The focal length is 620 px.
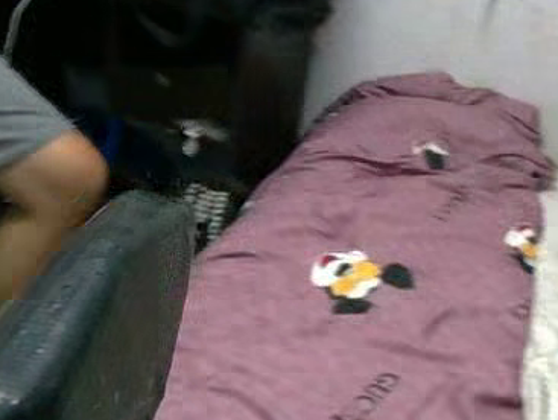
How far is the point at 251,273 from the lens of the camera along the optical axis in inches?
31.41

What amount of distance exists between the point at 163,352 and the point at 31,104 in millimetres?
898

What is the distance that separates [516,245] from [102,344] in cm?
92.7

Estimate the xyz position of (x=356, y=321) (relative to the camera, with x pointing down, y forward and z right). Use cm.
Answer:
(13.0, 72.4, 9.1)

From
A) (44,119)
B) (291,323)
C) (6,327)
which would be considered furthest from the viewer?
(44,119)

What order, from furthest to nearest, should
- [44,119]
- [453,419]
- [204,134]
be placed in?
1. [204,134]
2. [44,119]
3. [453,419]

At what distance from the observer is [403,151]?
1.113 meters

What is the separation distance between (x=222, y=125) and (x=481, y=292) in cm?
60.2

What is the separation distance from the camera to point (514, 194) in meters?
1.060

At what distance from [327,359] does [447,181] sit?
1.672ft

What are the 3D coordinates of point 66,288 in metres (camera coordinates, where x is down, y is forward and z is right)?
(0.008, 0.069, -0.022)

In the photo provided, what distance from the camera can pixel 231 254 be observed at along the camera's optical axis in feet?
2.736

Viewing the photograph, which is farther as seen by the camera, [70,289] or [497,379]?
[497,379]

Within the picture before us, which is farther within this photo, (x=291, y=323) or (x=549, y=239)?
(x=549, y=239)

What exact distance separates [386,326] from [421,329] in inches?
1.61

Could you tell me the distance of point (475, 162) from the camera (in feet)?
3.685

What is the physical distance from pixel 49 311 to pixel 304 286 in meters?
0.723

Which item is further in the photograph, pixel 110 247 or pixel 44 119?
pixel 44 119

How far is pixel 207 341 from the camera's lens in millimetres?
671

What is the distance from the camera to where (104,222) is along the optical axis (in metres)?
0.083

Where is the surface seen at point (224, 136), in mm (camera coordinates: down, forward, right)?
(-141, 1195, -102)

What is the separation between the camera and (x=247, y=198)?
47.85 inches

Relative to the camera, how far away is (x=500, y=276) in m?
0.833
